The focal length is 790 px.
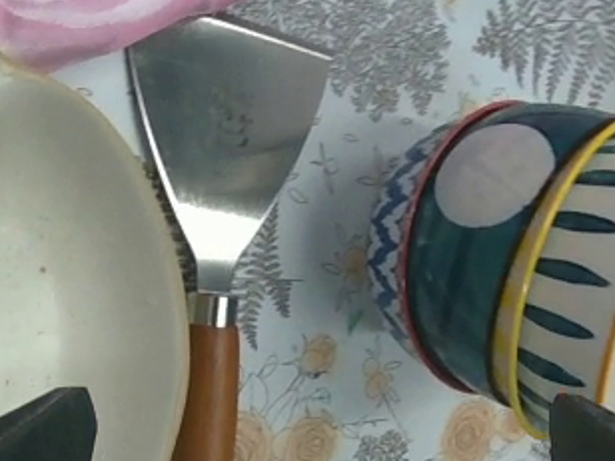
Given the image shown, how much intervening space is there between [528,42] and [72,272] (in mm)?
259

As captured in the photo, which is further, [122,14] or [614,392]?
[614,392]

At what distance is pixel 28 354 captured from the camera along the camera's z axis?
0.767 ft

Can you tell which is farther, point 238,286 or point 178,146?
point 238,286

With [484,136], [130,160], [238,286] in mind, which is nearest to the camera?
[130,160]

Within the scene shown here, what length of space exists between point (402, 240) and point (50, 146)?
0.121m

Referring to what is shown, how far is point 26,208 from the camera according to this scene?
0.233 metres

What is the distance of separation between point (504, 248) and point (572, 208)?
24 mm

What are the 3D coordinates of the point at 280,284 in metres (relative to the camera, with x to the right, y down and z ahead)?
(-0.011, 0.022, 0.314)

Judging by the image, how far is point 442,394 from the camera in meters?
0.381

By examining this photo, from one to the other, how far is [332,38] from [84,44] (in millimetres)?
114

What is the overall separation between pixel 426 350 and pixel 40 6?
17.0 cm

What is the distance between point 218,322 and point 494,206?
0.103 metres

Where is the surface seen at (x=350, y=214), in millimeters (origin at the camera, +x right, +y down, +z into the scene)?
(18, -6, 333)

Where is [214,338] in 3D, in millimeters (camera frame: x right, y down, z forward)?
(-33, 38, 275)

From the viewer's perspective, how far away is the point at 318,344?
328 millimetres

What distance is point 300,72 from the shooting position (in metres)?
0.308

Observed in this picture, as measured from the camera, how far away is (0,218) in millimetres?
233

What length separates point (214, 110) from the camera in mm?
285

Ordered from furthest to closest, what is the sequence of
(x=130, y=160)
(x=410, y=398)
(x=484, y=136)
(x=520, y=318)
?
(x=410, y=398) > (x=484, y=136) > (x=520, y=318) > (x=130, y=160)

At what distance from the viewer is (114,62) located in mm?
264

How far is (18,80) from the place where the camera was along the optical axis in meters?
0.203

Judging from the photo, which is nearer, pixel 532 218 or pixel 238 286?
pixel 532 218
